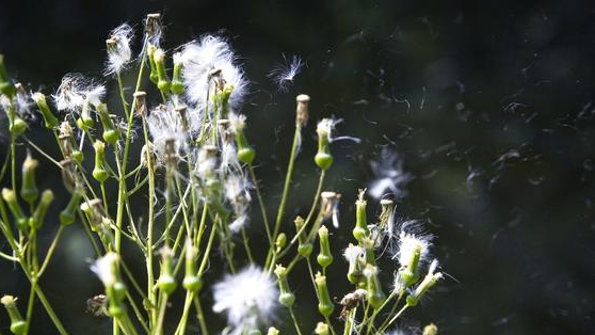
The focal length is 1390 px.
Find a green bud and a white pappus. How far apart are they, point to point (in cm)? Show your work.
Green bud: at (191, 270), depth ≈ 34.9 cm
White pappus: at (245, 298), depth ≈ 35.5 cm
Gap across the image ≈ 1.5 cm
Depth gap = 35.5 − 34.9 = 0.6 cm
Straight-line distance = √(gap across the image² + depth gap²) = √(1.5² + 0.6²) = 1.6 cm
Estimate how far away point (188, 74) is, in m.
0.42
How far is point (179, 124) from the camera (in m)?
0.40
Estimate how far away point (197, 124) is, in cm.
41.7
